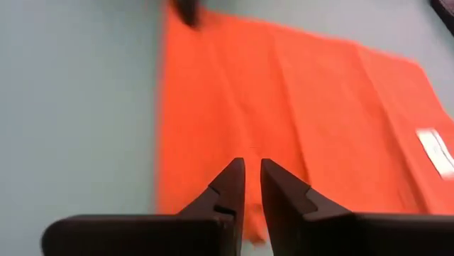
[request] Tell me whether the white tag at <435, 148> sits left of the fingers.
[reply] no
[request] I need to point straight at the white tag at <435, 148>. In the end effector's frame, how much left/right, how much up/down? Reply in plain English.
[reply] Move 242 millimetres to the right and 64 millimetres down.
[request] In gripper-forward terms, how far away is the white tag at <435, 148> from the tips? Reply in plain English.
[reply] Roughly 156 millimetres.
